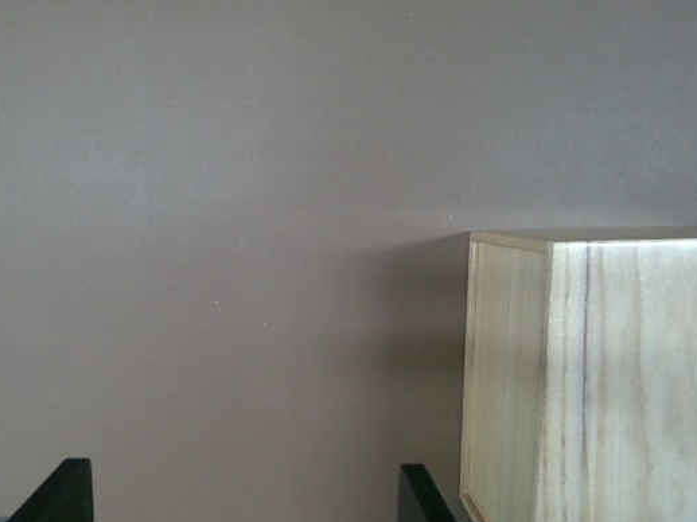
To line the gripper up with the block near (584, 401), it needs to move 10.6 inches right.
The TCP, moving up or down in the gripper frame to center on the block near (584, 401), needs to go 2.0 inches down.
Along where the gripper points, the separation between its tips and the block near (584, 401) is 10.8 inches.
